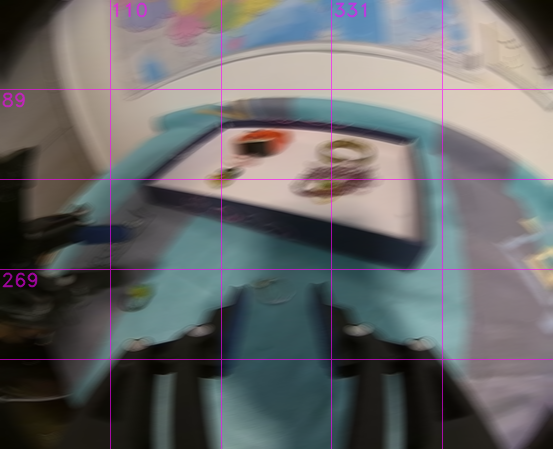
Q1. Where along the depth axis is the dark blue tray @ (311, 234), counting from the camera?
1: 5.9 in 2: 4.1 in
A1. 1

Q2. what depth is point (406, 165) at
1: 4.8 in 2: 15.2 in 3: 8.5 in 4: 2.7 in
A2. 3

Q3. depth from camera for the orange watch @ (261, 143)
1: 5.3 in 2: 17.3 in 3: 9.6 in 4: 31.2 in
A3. 3

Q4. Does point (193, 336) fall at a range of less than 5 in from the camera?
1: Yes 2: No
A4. 1

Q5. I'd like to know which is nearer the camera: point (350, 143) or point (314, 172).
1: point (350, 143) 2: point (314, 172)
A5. 2

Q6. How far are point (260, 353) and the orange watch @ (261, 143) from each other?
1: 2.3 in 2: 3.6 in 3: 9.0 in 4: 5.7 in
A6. 3

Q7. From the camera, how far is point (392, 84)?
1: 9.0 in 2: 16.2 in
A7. 1

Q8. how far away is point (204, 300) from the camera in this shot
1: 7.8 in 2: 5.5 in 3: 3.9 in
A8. 2

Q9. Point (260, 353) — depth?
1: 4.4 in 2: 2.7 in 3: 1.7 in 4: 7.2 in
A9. 1

